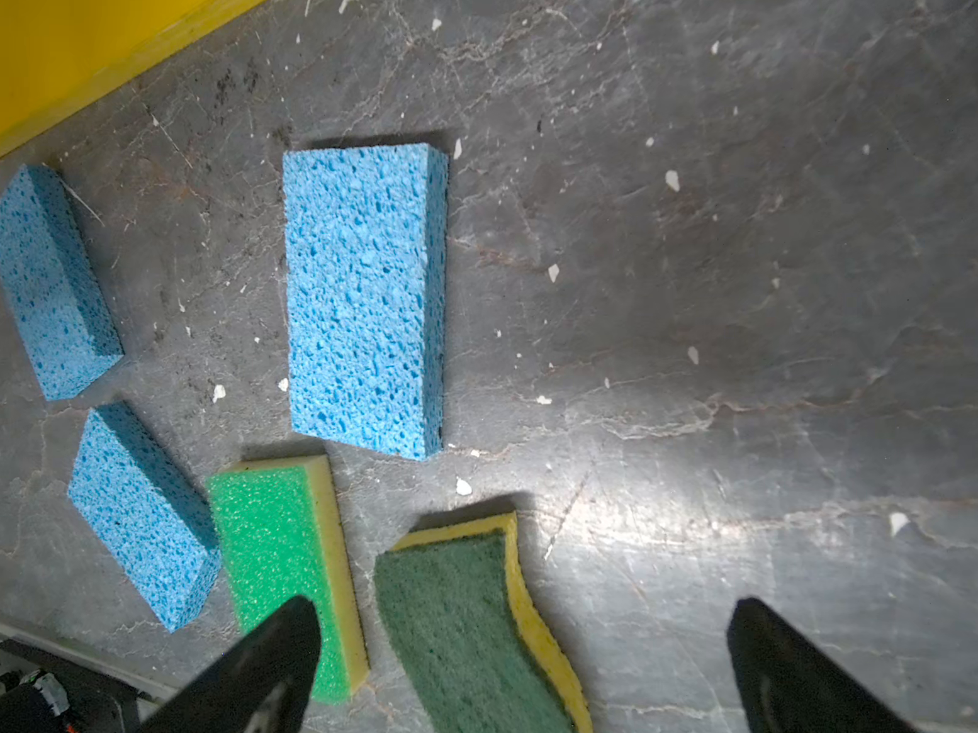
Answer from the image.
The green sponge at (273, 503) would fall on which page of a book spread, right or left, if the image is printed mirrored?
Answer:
Right
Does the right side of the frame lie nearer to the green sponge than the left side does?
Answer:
No
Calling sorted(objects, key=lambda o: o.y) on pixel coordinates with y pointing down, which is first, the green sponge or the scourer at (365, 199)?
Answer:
The scourer
